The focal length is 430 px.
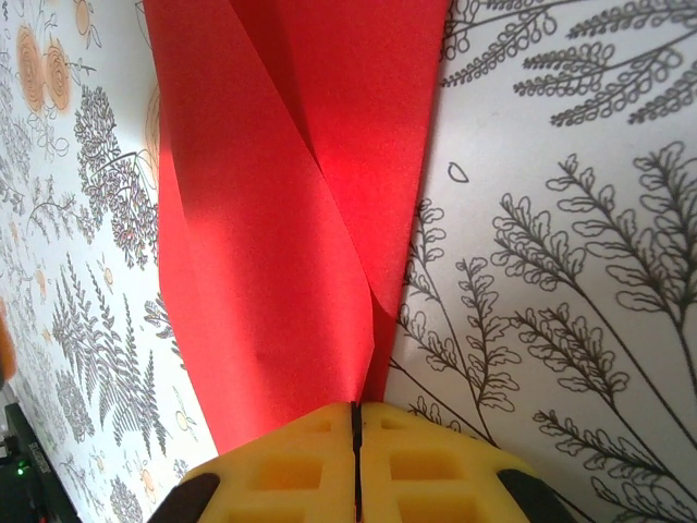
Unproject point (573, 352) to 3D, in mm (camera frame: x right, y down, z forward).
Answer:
(33, 14, 63)

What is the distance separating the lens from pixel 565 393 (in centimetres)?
6.5

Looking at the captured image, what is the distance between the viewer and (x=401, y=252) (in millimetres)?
78

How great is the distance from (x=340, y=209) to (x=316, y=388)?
4.4 centimetres

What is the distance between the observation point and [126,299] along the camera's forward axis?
0.179 m

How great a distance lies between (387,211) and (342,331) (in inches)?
1.13

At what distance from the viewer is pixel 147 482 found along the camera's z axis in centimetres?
20.4

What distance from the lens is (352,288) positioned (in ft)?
0.285

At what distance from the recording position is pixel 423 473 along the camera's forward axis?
7.2 centimetres

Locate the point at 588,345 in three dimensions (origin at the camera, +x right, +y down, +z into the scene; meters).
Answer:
(0.034, 0.012, 0.061)

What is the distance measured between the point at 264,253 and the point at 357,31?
0.051 m

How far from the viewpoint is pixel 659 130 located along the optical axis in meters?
0.051

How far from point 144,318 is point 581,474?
0.158 meters

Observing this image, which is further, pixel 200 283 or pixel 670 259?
pixel 200 283

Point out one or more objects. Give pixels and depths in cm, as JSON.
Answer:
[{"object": "red paper", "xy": [295, 218], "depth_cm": 9.4}]

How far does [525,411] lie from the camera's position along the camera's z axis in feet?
0.228

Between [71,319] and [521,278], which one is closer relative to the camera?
[521,278]

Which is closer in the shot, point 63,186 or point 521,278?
point 521,278
